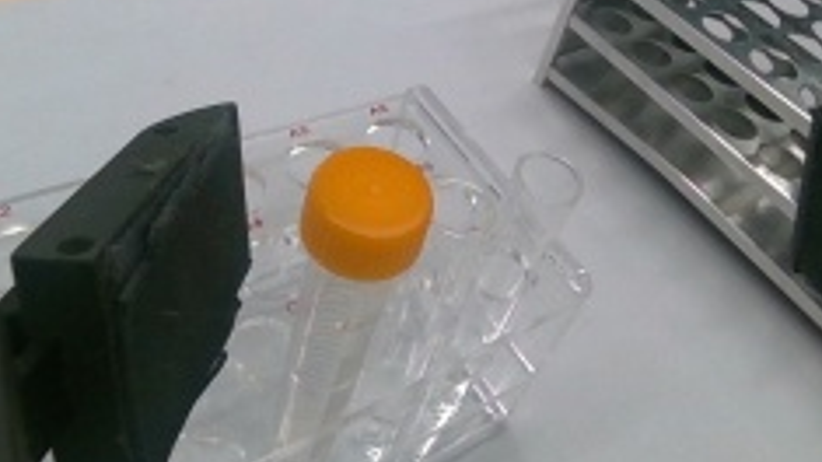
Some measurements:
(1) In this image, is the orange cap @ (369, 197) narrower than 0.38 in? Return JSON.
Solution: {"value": false}
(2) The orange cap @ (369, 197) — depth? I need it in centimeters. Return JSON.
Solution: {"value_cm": 12}
